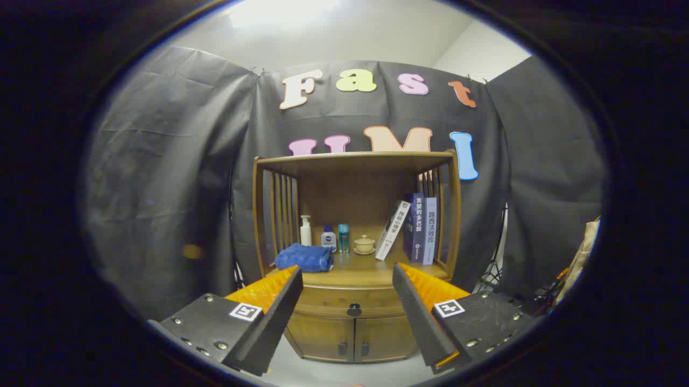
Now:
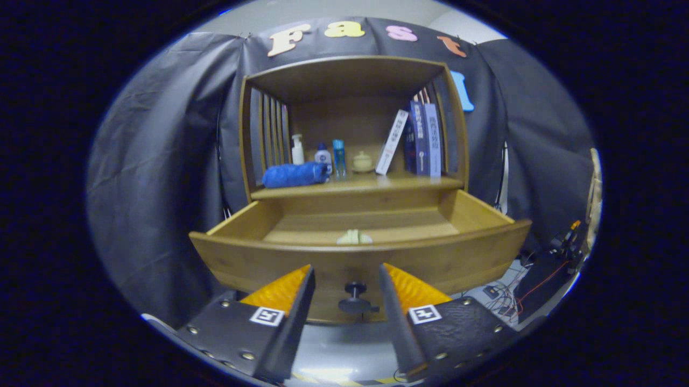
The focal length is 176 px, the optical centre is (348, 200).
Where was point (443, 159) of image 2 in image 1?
[436, 249]
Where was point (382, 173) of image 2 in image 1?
[381, 259]
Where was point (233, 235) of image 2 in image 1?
hidden
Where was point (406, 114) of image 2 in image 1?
[408, 205]
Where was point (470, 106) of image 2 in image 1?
[474, 174]
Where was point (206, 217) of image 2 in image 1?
[218, 273]
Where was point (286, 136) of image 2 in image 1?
[295, 211]
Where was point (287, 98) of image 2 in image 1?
[296, 173]
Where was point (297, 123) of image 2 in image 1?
[306, 198]
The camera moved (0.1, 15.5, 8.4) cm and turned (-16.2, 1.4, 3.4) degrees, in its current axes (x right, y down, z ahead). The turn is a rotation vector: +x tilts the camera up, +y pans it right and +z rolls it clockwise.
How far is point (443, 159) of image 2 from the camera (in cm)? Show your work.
Same point in image 1: (436, 249)
Lens distortion: too large to triangulate
Depth ≈ 44.6 cm
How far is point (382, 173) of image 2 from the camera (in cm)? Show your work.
Same point in image 1: (381, 259)
Lens distortion: too large to triangulate
Depth ≈ 54.2 cm
